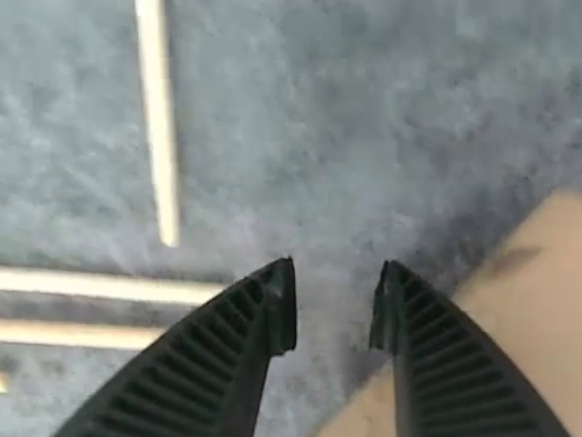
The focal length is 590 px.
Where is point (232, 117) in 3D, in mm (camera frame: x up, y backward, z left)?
(27, -161, 16)

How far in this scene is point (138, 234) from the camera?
0.172 meters

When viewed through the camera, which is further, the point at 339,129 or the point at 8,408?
the point at 8,408

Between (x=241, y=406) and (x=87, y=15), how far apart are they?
0.113 m

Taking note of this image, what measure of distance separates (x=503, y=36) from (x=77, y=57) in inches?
4.44

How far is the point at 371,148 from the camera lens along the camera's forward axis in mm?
159

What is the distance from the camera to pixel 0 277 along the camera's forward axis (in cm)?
17.6

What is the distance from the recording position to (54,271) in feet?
0.581

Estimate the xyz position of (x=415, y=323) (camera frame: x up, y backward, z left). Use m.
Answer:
(-0.019, -0.110, -0.023)

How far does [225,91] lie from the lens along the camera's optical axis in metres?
0.160

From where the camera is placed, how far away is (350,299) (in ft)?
0.556

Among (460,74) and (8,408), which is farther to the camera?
(8,408)

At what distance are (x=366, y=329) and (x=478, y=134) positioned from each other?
63mm

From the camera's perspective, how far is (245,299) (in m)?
0.118

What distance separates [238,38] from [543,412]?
0.115m

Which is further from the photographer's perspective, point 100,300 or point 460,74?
point 100,300

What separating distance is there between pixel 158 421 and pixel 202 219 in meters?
0.085

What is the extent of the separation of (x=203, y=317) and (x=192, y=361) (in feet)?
0.033

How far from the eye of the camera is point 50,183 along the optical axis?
17.2cm

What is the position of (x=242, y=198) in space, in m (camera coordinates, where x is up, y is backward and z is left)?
(0.006, -0.166, 0.013)

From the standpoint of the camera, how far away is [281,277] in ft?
0.402
